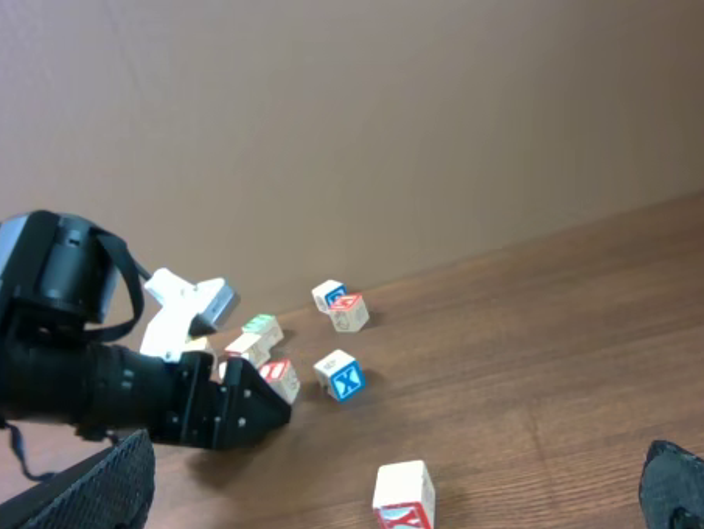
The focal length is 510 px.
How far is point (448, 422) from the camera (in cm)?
37.7
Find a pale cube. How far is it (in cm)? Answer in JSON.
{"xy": [404, 503], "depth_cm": 28.3}
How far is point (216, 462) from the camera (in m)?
0.414
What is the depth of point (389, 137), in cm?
57.3
